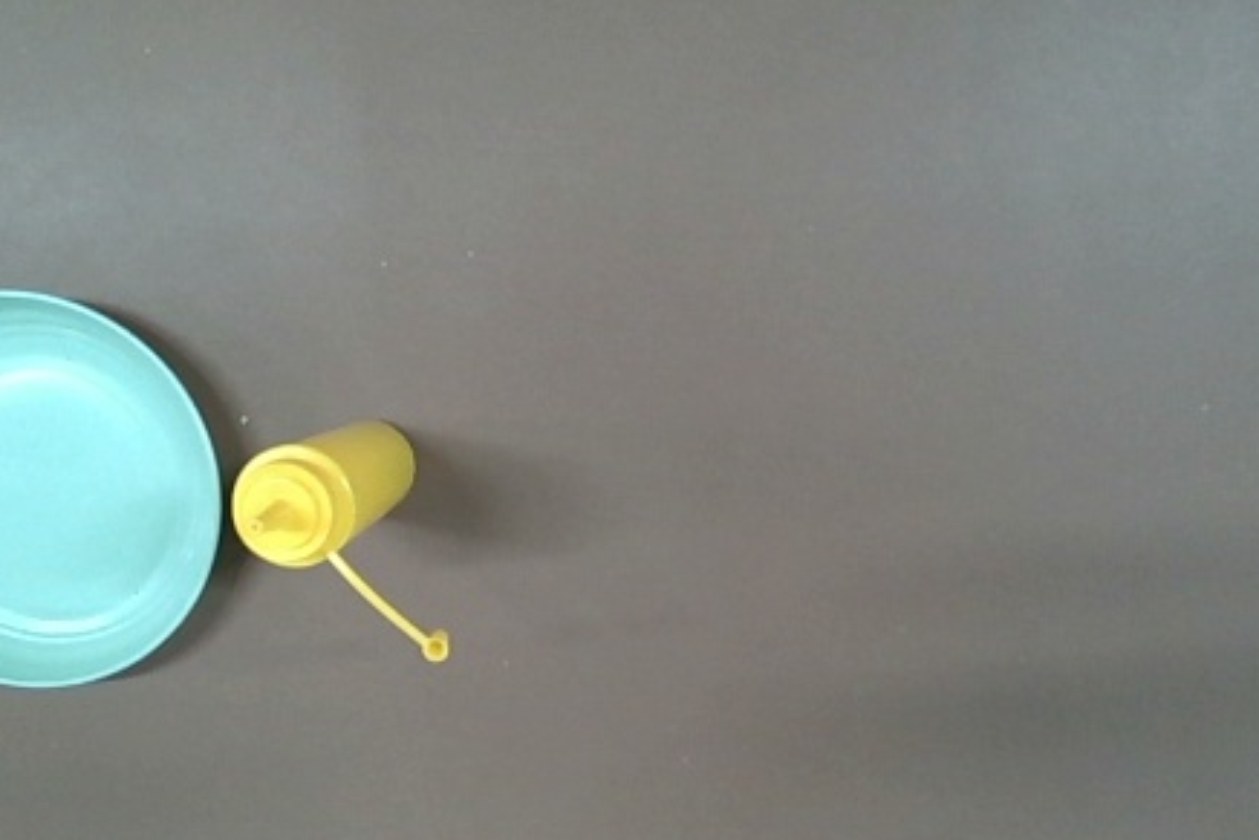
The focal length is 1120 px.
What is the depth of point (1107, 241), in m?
0.54
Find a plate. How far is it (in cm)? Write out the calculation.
Pixel: (18, 457)
Edge pixels: (23, 292), (23, 685)
Span in pixels = 685 - 292 = 393 px
True span ~ 19.7 cm
Depth = focal length * true span / span in pixels = 1120 * 19.7 / 393 = 56.1 cm
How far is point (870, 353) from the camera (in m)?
0.55
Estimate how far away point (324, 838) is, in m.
0.60
